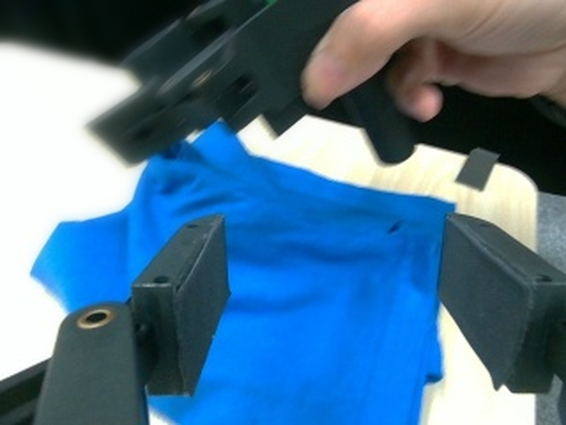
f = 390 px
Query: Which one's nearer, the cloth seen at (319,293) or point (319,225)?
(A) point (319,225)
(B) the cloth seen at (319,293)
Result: (B)
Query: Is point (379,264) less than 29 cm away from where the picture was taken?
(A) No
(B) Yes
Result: (B)
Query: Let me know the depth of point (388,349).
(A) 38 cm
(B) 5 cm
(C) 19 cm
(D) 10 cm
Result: (C)
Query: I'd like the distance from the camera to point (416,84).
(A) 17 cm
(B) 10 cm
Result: (A)
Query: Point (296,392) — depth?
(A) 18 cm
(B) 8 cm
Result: (A)
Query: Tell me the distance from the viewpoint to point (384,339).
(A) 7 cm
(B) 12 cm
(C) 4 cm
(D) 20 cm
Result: (D)
